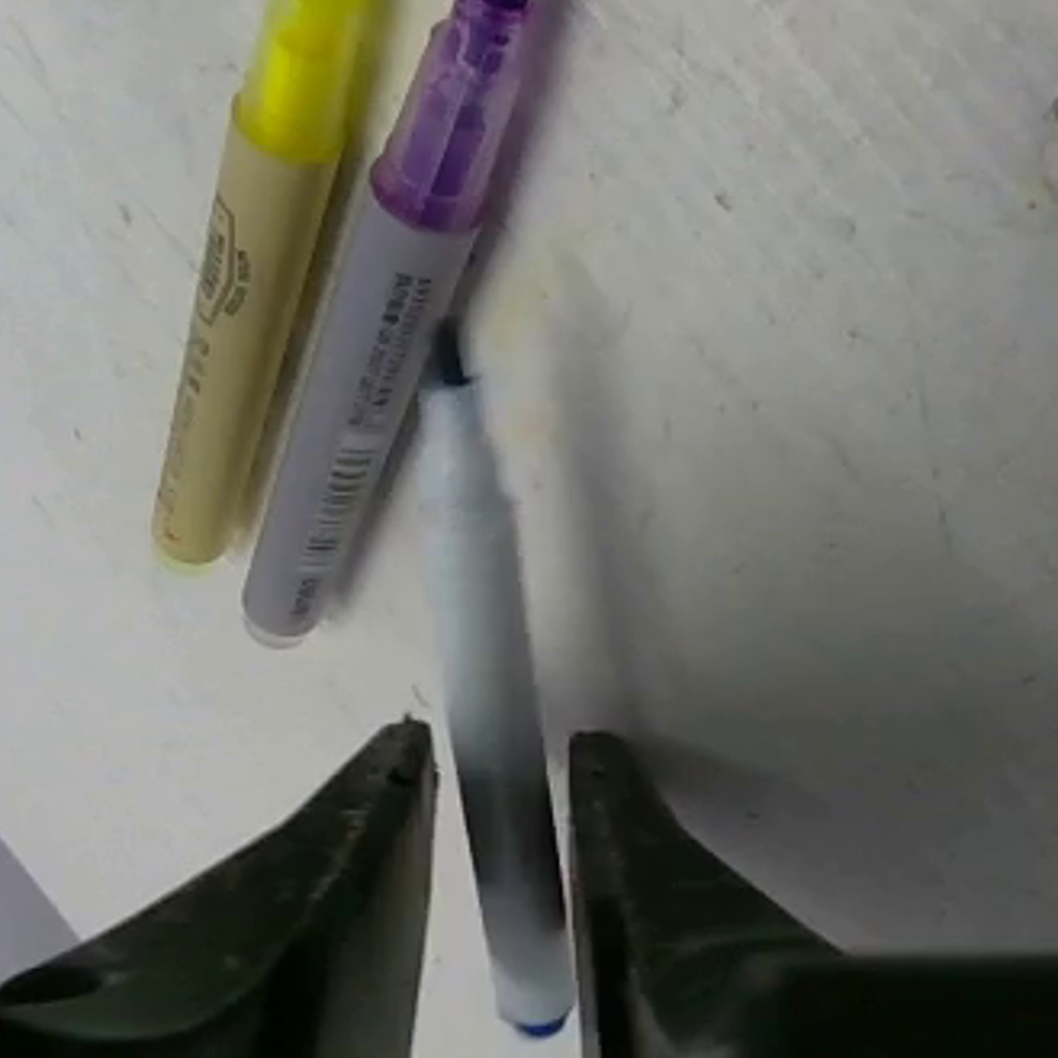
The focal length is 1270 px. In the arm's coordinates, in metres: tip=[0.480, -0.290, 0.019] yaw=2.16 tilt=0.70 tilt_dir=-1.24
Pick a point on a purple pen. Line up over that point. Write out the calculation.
Purple pen: pixel (410, 287)
Going straight down, the gripper lands at: (503, 762)
Offset right in the image ≈ -0.009 m
Offset up in the image ≈ 0.058 m
Image right, in the arm's axes = (cos(yaw), sin(yaw)) = (cos(2.16), sin(2.16)) = (-0.556, 0.831)
Image up, in the arm's axes = (-sin(yaw), cos(yaw)) = (-0.831, -0.556)
Move = offset right × image right + offset up × image up = -0.009 × (-0.556, 0.831) + 0.058 × (-0.831, -0.556) = (-0.043, -0.040) m
Goal = tip + move = (0.480, -0.290) + (-0.043, -0.040) = (0.437, -0.330) m
Distance to move = √((-0.043)² + (-0.040)²) = 0.059 m
Lined up before moving (within 0.02 m)? 0.059 ≥ 0.02, so no
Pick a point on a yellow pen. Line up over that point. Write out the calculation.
Yellow pen: pixel (271, 255)
Going straight down, the gripper lands at: (503, 762)
Offset right in the image ≈ -0.030 m
Offset up in the image ≈ 0.055 m
Image right, in the arm's axes = (cos(yaw), sin(yaw)) = (cos(2.16), sin(2.16)) = (-0.556, 0.831)
Image up, in the arm's axes = (-sin(yaw), cos(yaw)) = (-0.831, -0.556)
Move = offset right × image right + offset up × image up = -0.030 × (-0.556, 0.831) + 0.055 × (-0.831, -0.556) = (-0.029, -0.056) m
Goal = tip + move = (0.480, -0.290) + (-0.029, -0.056) = (0.451, -0.346) m
Distance to move = √((-0.029)² + (-0.056)²) = 0.063 m
Lined up before moving (within 0.02 m)? 0.063 ≥ 0.02, so no
